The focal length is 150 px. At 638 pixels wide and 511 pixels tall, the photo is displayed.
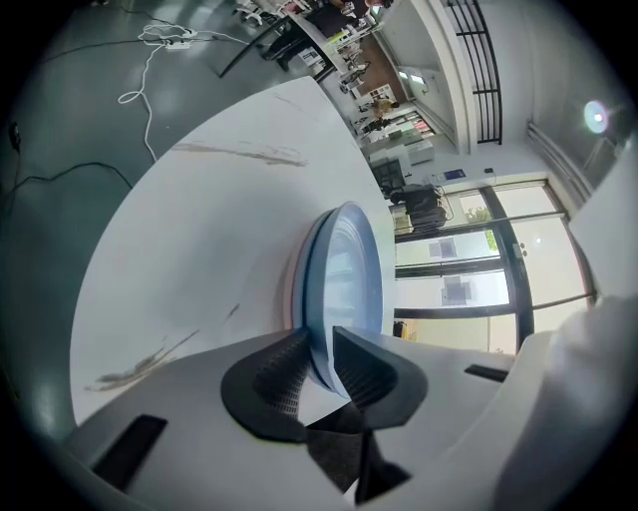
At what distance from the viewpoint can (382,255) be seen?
1.606ft

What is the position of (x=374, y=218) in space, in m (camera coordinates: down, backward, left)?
(-0.119, -0.461, -0.171)

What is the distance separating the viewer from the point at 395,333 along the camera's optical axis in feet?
6.686

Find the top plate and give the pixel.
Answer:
[344, 290]

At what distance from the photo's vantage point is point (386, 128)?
3910 millimetres

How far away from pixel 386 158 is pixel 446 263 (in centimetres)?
292.5

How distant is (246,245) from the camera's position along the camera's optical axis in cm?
13.0

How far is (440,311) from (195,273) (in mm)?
3046

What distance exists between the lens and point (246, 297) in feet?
0.409

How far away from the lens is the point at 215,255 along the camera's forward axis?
0.352 ft

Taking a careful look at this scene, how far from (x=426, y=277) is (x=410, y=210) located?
134.5 cm

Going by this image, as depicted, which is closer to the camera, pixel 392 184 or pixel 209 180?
pixel 209 180

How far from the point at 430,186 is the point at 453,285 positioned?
2.014m

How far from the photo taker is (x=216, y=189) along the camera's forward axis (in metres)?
0.110

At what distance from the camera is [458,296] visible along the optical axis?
79.35 inches

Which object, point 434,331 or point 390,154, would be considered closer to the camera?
point 434,331

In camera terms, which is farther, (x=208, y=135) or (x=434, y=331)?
(x=434, y=331)

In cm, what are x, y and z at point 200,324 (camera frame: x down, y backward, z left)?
(5.3, -9.0, 9.0)
